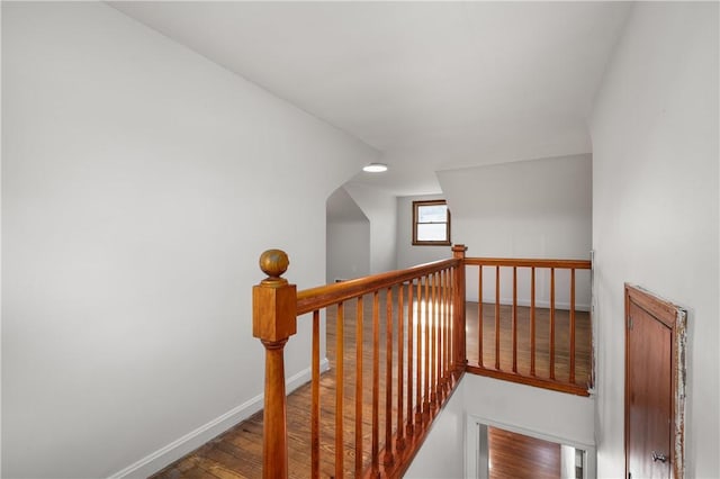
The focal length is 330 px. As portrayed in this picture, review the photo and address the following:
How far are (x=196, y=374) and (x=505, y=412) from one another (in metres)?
2.33

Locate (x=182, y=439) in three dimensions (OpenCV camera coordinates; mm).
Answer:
(-967, 1089, 1797)

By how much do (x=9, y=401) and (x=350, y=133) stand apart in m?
2.82

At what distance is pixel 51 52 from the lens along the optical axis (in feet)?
4.27

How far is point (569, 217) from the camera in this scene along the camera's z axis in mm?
4523

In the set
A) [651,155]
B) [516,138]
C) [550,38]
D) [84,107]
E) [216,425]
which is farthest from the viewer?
[516,138]

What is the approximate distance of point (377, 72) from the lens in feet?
6.53

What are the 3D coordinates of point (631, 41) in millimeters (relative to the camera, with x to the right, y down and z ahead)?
(1182, -864, 1434)

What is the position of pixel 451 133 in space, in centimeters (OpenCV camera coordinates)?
(88, -102, 317)

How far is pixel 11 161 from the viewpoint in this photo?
1204mm

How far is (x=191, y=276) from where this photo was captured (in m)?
1.83

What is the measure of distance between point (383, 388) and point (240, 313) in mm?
1219

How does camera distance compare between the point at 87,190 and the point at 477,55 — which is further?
the point at 477,55

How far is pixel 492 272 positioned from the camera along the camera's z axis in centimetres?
519

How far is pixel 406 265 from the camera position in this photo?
24.4 feet

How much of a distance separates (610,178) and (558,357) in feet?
6.26

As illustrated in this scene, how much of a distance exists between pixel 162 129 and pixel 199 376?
1.36 m

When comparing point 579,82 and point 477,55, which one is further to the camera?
point 579,82

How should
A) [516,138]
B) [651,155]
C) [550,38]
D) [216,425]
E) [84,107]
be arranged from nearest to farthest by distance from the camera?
[651,155], [84,107], [550,38], [216,425], [516,138]

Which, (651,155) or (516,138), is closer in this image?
(651,155)

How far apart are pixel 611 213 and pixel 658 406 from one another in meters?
1.07

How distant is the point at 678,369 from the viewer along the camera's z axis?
0.93 m

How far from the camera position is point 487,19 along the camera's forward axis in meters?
1.51
